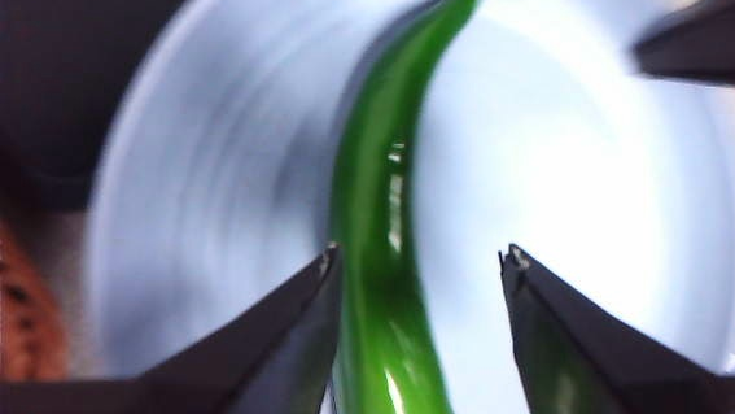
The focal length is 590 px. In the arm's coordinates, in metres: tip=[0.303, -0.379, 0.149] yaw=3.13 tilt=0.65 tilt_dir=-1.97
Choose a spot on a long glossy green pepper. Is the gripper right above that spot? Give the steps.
Long glossy green pepper: pixel (393, 404)
Where the gripper would land: (364, 273)
Error right in the picture ≈ 0.012 m
Error up in the picture ≈ -0.044 m
Picture right, in the arm's axes = (cos(yaw), sin(yaw)) = (cos(3.13), sin(3.13)) = (-1.000, 0.012)
Picture up, in the arm's axes = (-sin(yaw), cos(yaw)) = (-0.012, -1.000)
Move = error right × picture right + error up × picture up = 0.012 × (-1.000, 0.012) + (-0.044) × (-0.012, -1.000) = (-0.011, 0.044) m
Target = tip + move = (0.303, -0.379) + (-0.011, 0.044) = (0.292, -0.335) m
Length of the move = √((-0.011)² + 0.044²) = 0.045 m
Lined up (within 0.02 m)? 0.045 ≥ 0.02, so no
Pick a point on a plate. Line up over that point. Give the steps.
Plate: pixel (568, 157)
Where the gripper would land: (364, 273)
Error right in the picture ≈ 0.086 m
Error up in the picture ≈ 0.047 m
Picture right, in the arm's axes = (cos(yaw), sin(yaw)) = (cos(3.13), sin(3.13)) = (-1.000, 0.012)
Picture up, in the arm's axes = (-sin(yaw), cos(yaw)) = (-0.012, -1.000)
Move = error right × picture right + error up × picture up = 0.086 × (-1.000, 0.012) + 0.047 × (-0.012, -1.000) = (-0.087, -0.046) m
Target = tip + move = (0.303, -0.379) + (-0.087, -0.046) = (0.216, -0.425) m
Length of the move = √((-0.087)² + (-0.046)²) = 0.098 m
Already lined up (within 0.02 m)? 0.098 ≥ 0.02, so no
